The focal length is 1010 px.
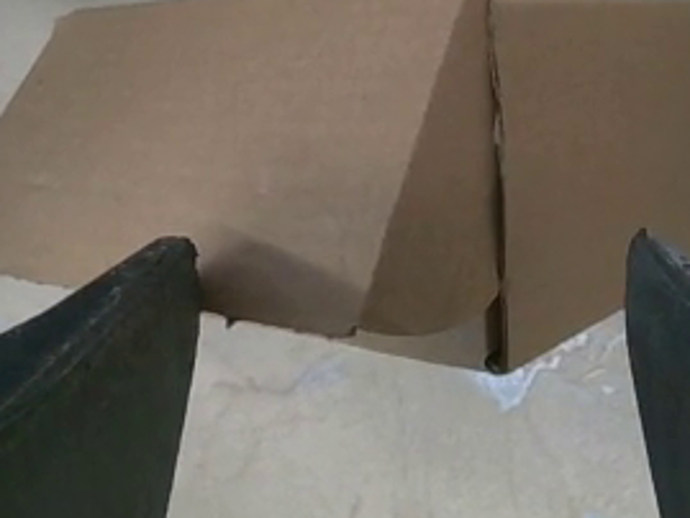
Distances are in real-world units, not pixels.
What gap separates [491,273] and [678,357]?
42 millimetres

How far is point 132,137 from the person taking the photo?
179 millimetres

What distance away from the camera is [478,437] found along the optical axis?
30.0 centimetres

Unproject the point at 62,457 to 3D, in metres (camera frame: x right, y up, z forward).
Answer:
(-0.025, -0.018, 0.096)

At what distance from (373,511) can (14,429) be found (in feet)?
0.856

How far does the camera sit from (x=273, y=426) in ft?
1.173

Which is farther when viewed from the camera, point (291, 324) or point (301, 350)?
point (301, 350)

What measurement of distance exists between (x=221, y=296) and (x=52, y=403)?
5.8 cm

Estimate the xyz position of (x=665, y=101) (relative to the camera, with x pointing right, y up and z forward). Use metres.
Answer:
(0.066, 0.032, 0.201)

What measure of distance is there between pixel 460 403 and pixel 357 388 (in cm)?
3.9

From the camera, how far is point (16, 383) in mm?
94

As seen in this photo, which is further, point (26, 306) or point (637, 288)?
point (26, 306)

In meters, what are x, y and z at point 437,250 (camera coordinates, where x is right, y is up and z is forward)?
(0.013, 0.001, 0.146)

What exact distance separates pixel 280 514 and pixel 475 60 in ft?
0.815

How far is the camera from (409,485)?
1.057 ft

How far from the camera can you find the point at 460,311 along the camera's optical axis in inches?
5.94

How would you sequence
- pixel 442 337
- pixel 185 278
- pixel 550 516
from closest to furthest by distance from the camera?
pixel 185 278 → pixel 442 337 → pixel 550 516

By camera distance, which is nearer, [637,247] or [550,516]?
[637,247]

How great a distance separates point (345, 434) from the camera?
33.5 cm

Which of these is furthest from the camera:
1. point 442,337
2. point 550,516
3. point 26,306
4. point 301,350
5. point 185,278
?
point 26,306

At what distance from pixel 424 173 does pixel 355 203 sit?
11 millimetres

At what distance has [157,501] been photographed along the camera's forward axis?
0.130 m

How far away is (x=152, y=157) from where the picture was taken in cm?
17.3
